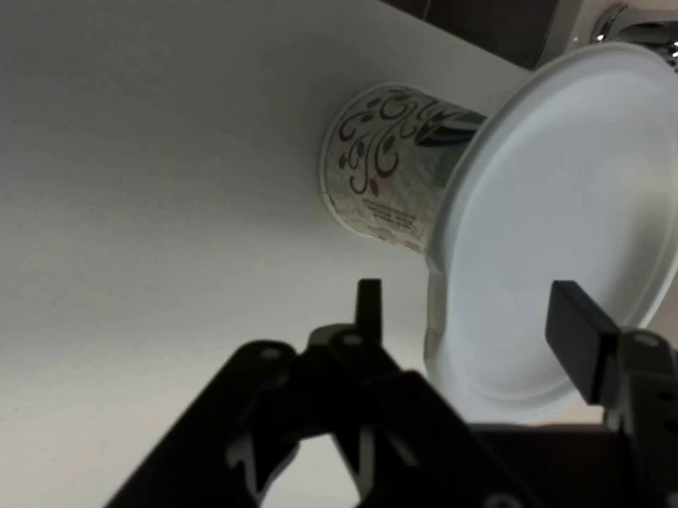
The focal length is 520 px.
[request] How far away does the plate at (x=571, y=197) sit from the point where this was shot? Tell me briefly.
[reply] Roughly 193mm from the viewpoint.
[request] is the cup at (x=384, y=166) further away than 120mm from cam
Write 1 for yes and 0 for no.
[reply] 1
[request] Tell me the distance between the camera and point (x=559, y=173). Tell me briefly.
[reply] I'd say 184mm.
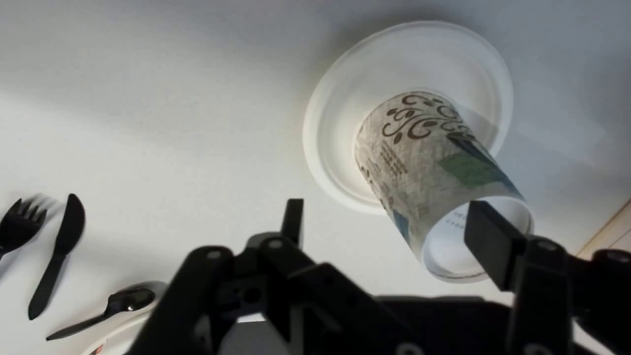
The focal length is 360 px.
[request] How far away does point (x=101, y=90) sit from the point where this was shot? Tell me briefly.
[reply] Roughly 230mm from the viewpoint.
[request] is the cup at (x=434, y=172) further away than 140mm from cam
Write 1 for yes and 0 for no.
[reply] 1
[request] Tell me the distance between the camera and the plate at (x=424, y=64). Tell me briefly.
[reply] I'd say 243mm.
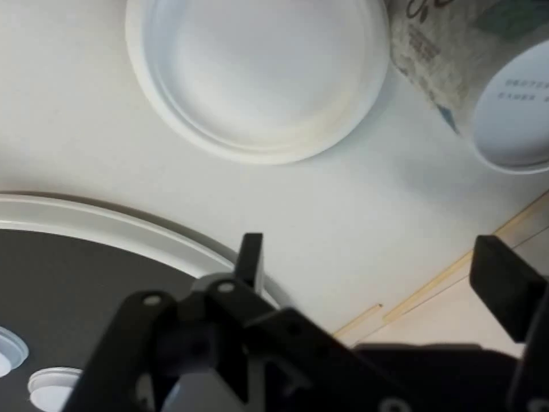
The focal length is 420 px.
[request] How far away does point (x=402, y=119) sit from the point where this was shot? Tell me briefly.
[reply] Roughly 288mm from the viewpoint.
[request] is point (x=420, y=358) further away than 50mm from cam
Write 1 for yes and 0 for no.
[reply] 1
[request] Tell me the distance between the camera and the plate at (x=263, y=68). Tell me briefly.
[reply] I'd say 264mm.
